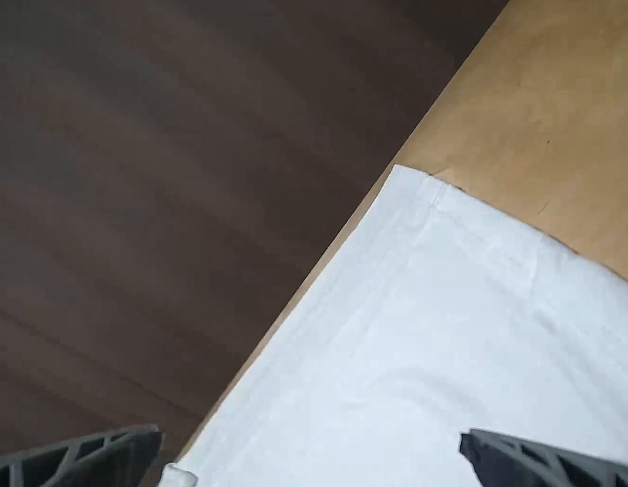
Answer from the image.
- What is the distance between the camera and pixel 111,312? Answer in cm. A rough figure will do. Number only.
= 104
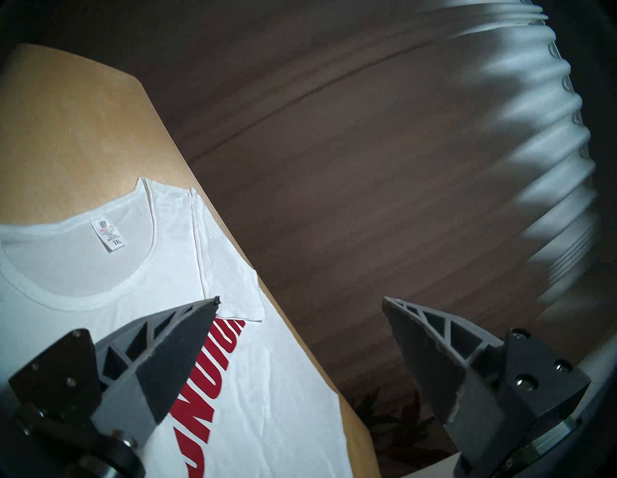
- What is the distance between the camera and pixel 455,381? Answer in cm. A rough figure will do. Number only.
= 6
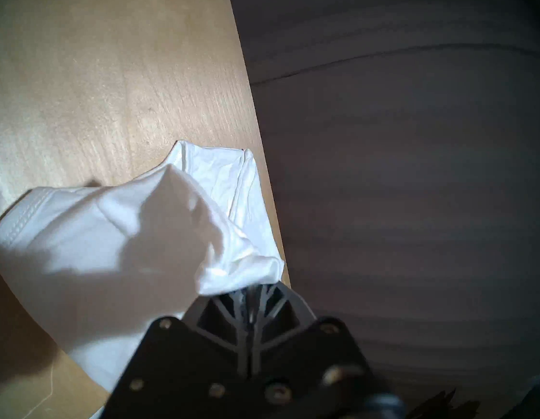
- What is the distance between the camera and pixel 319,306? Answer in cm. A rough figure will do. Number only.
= 116
